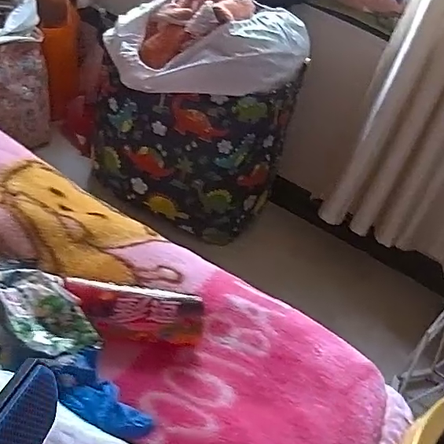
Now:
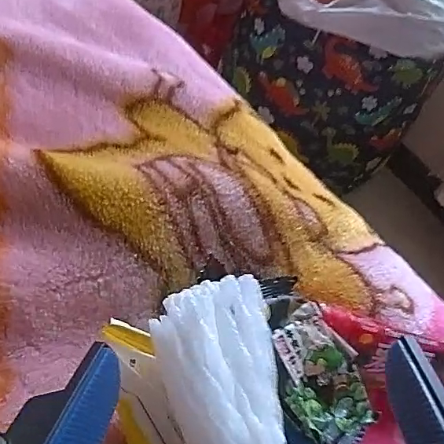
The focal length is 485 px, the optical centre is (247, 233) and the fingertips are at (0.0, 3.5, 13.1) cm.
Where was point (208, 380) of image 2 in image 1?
out of view
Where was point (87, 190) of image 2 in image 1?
out of view
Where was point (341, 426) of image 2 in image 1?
[64, 348]
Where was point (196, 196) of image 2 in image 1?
out of view
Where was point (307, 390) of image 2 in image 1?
[36, 326]
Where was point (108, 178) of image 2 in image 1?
out of view
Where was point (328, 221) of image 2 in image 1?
[93, 227]
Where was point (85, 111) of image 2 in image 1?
out of view
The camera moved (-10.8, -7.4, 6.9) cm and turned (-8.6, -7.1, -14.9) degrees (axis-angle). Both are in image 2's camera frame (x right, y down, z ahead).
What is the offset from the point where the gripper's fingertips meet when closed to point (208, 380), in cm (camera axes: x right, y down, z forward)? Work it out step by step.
Same point in image 1: out of view, so can't triangulate
Depth ≈ 12.9 cm
Right of the camera ≈ -1.1 cm
Down from the camera ≈ 4.1 cm
Offset = (right, down, depth) - fingertips = (-1.1, 4.1, 12.9) - (0.0, 3.5, 13.1) = (-1.1, 0.6, -0.2) cm
Between the fingers? yes
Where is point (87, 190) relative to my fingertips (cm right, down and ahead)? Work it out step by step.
Same point in image 1: out of view, so can't triangulate
Depth ≈ 20.4 cm
Right of the camera ≈ -7.0 cm
Down from the camera ≈ -1.9 cm
Offset = (right, down, depth) - fingertips = (-7.0, -1.9, 20.4) - (0.0, 3.5, 13.1) = (-7.0, -5.4, 7.3) cm
Between the fingers? no
